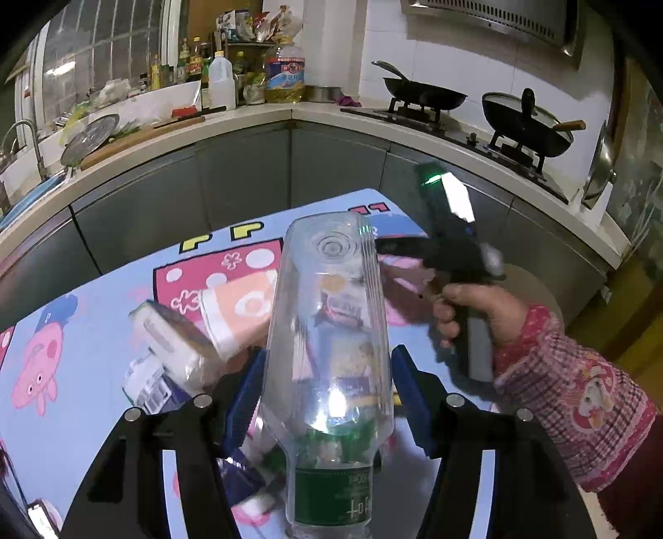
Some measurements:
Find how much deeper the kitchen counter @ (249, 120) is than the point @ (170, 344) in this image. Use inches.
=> roughly 18.1 in
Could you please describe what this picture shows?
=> A gripper holds a clear plastic bottle upside down above a table with a cartoon-patterned cover in a kitchen, while a person's hand holds a black device at the right.
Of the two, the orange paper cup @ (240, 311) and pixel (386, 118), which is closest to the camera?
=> the orange paper cup @ (240, 311)
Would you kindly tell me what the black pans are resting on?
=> The black pans are on the gas stove.
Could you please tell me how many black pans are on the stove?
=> Two pans
